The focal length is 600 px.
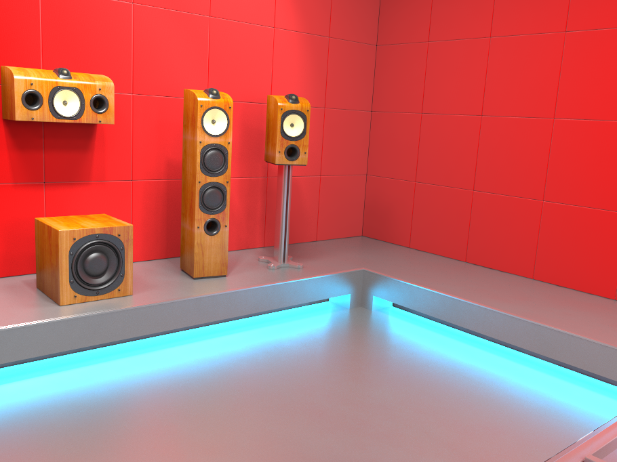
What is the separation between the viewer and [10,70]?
2.85 meters

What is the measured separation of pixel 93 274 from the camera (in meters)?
2.84

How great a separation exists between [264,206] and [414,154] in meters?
1.19

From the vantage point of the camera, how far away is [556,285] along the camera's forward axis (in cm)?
371

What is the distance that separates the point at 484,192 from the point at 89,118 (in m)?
2.52

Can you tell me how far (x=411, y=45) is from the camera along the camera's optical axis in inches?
173

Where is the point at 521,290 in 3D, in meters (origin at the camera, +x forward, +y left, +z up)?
(3.55, -1.25, -0.35)

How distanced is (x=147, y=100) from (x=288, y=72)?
3.54 feet

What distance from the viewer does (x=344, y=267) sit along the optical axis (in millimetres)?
3826

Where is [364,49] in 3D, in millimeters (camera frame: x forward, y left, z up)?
(4576, -424, 1377)

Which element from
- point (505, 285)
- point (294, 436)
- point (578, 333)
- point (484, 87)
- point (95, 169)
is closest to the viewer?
point (294, 436)

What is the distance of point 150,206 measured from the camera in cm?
364

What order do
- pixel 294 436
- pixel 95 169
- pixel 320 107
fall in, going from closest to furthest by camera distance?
1. pixel 294 436
2. pixel 95 169
3. pixel 320 107

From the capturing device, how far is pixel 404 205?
457 cm

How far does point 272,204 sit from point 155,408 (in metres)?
2.10

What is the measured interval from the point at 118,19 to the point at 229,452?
7.96 ft

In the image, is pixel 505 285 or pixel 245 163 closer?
pixel 505 285

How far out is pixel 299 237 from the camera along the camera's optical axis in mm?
4479

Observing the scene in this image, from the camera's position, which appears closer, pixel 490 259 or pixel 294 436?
pixel 294 436

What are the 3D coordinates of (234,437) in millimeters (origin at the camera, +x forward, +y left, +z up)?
(2206, 273, -762)

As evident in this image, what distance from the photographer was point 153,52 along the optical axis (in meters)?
3.48

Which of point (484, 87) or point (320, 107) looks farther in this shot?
point (320, 107)

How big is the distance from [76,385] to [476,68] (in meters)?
3.10
